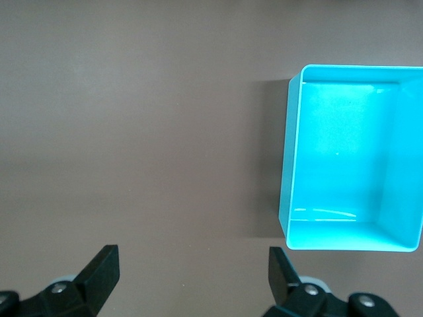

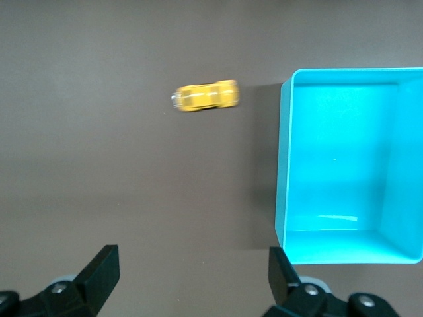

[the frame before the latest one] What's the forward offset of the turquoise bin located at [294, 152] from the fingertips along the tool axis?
27.9 cm
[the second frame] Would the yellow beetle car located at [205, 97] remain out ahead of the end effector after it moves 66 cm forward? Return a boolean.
False
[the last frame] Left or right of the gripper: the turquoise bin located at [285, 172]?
Right
